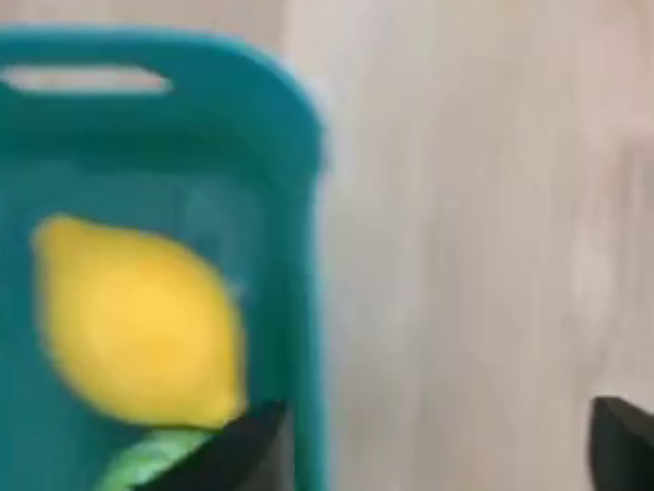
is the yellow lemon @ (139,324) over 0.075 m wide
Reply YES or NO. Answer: NO
